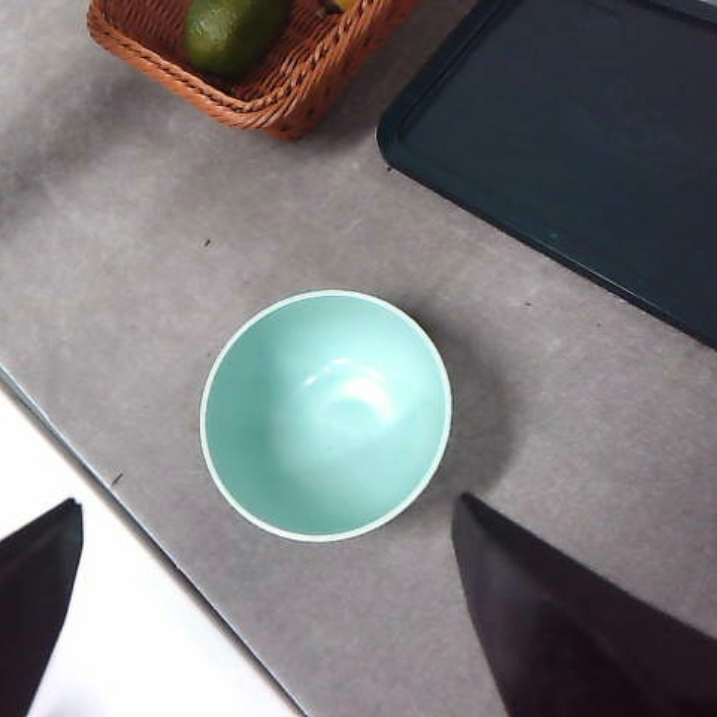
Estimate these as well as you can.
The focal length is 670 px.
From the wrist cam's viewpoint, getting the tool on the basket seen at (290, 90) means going up.
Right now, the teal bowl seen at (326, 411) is 245 millimetres from the gripper tips.
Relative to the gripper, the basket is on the right.
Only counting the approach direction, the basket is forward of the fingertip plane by 302 millimetres.
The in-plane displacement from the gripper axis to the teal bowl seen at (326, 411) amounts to 32 millimetres right and 89 millimetres down.
